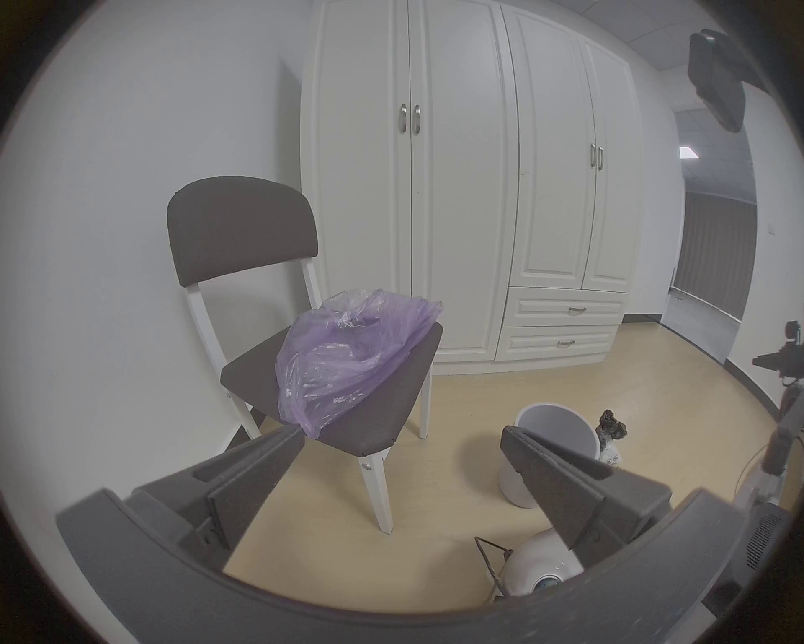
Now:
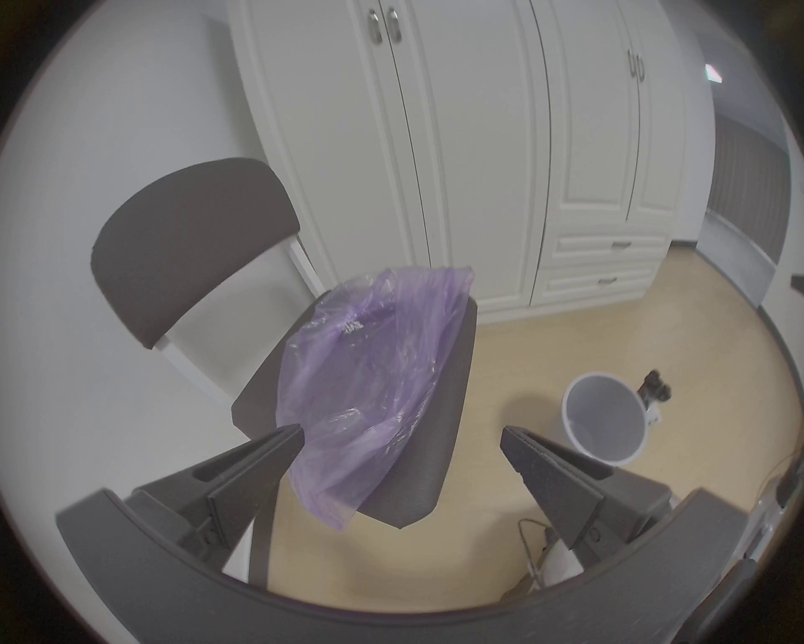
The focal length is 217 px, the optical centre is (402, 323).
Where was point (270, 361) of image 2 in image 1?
[266, 343]
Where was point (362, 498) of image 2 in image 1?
[333, 416]
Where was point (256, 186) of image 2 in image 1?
[296, 211]
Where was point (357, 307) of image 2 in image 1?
[352, 311]
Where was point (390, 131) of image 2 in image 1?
[398, 201]
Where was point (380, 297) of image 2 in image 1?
[370, 307]
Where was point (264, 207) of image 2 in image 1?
[297, 228]
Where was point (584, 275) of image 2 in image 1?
[544, 336]
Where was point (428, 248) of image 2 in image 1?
[411, 297]
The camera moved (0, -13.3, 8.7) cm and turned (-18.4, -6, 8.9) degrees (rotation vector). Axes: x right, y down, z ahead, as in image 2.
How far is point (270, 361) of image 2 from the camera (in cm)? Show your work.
Same point in image 1: (266, 343)
Lens distortion: too large to triangulate
Estimated depth ≈ 38.1 cm
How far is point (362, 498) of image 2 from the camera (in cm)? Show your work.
Same point in image 1: (333, 416)
Lens distortion: too large to triangulate
Estimated depth ≈ 17.5 cm
